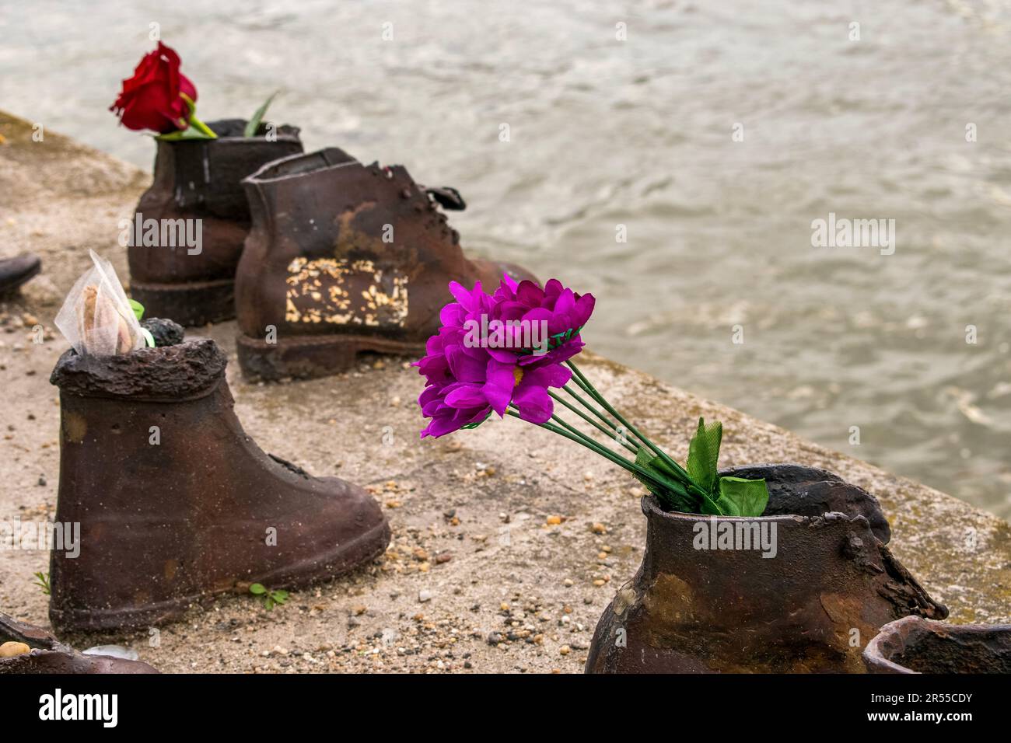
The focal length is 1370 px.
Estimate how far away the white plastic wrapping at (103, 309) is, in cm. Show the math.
Endpoints: (89, 250), (143, 347)
Physical size ~ 18.9 cm
Apparent size = sqrt((143 - 89)**2 + (347 - 250)**2) = 111 px
Depth = focal length * physical size / apparent size = 1370 * 18.9 / 111 = 233.3 cm
